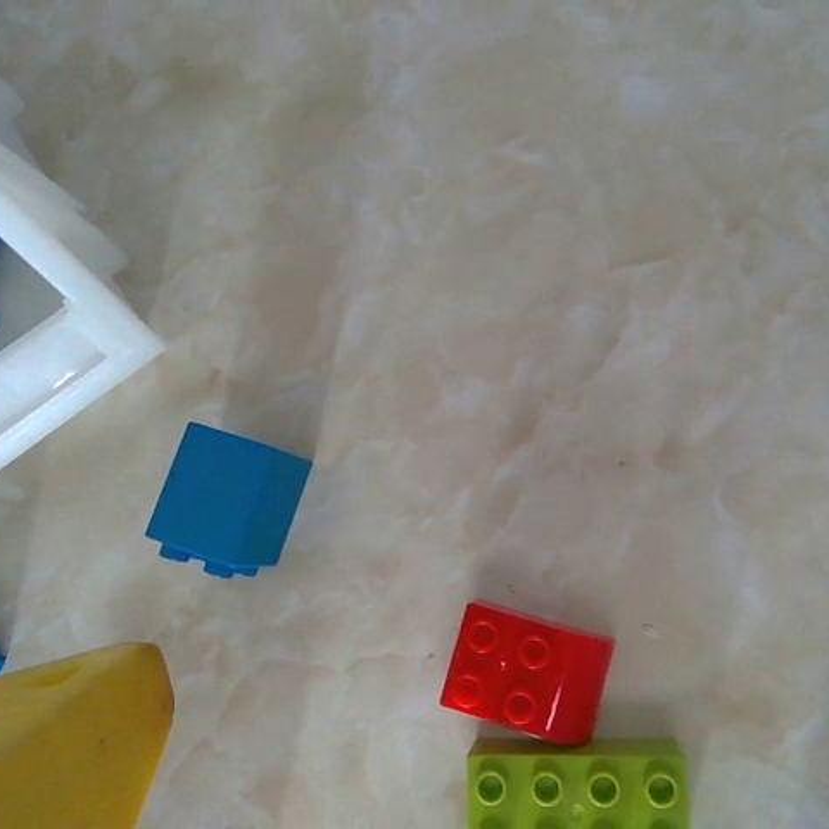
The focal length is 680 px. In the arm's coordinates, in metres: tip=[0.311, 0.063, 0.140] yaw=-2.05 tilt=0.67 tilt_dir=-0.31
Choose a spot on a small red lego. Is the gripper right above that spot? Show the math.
Small red lego: pixel (527, 665)
Where the gripper would land: (552, 617)
Gap right in the image ≈ -0.007 m
Gap up in the image ≈ -0.014 m
Image right, in the arm's axes = (cos(yaw), sin(yaw)) = (cos(-2.05), sin(-2.05)) = (-0.461, -0.887)
Image up, in the arm's axes = (-sin(yaw), cos(yaw)) = (0.887, -0.461)
Move = gap right × image right + gap up × image up = -0.007 × (-0.461, -0.887) + (-0.014) × (0.887, -0.461) = (-0.009, 0.013) m
Target = tip + move = (0.311, 0.063) + (-0.009, 0.013) = (0.302, 0.076) m
Length of the move = √((-0.009)² + 0.013²) = 0.016 m
Lined up (within 0.02 m)? 0.016 < 0.02, so yes
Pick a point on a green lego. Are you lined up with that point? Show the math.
Green lego: pixel (579, 786)
Where the gripper would land: (552, 617)
Gap right in the image ≈ 0.007 m
Gap up in the image ≈ -0.047 m
Image right, in the arm's axes = (cos(yaw), sin(yaw)) = (cos(-2.05), sin(-2.05)) = (-0.461, -0.887)
Image up, in the arm's axes = (-sin(yaw), cos(yaw)) = (0.887, -0.461)
Move = gap right × image right + gap up × image up = 0.007 × (-0.461, -0.887) + (-0.047) × (0.887, -0.461) = (-0.045, 0.015) m
Target = tip + move = (0.311, 0.063) + (-0.045, 0.015) = (0.266, 0.078) m
Length of the move = √((-0.045)² + 0.015²) = 0.047 m
Lined up (within 0.02 m)? 0.047 ≥ 0.02, so no
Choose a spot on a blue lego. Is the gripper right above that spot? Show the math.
Blue lego: pixel (228, 501)
Where the gripper would land: (552, 617)
Gap right in the image ≈ -0.098 m
Gap up in the image ≈ 0.035 m
Image right, in the arm's axes = (cos(yaw), sin(yaw)) = (cos(-2.05), sin(-2.05)) = (-0.461, -0.887)
Image up, in the arm's axes = (-sin(yaw), cos(yaw)) = (0.887, -0.461)
Move = gap right × image right + gap up × image up = -0.098 × (-0.461, -0.887) + 0.035 × (0.887, -0.461) = (0.076, 0.071) m
Target = tip + move = (0.311, 0.063) + (0.076, 0.071) = (0.387, 0.134) m
Length of the move = √(0.076² + 0.071²) = 0.104 m
Lined up (within 0.02 m)? 0.104 ≥ 0.02, so no
